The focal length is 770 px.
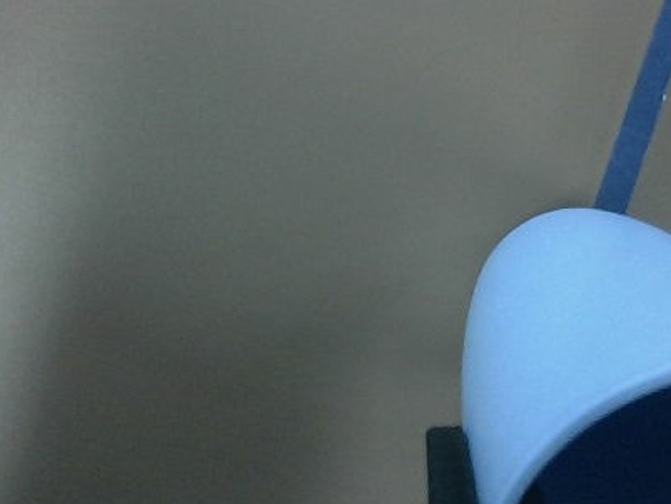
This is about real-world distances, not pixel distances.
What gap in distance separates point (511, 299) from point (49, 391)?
131 mm

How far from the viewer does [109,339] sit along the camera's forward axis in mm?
223

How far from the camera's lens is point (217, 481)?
0.745 feet

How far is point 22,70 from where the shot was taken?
8.46 inches

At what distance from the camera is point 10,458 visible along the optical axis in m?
0.227

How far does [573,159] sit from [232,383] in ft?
0.381

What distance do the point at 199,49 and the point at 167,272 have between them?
0.062m

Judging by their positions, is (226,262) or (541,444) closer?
(541,444)

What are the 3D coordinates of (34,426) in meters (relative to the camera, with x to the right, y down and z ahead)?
(-0.082, 0.048, 0.226)

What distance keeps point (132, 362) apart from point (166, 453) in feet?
0.089

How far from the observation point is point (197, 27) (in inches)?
8.40

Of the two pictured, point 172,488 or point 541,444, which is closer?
point 541,444

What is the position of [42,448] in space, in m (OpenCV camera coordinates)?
(-0.080, 0.054, 0.226)

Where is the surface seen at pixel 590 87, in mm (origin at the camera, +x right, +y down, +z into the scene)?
(73, -47, 214)

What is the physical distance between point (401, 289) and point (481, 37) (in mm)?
75

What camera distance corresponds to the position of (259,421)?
0.739 ft

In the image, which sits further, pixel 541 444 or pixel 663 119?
pixel 663 119

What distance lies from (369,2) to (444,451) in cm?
12.6

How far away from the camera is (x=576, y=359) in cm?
13.6

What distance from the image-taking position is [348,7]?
0.212 meters

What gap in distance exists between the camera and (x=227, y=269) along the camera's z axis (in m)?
0.221
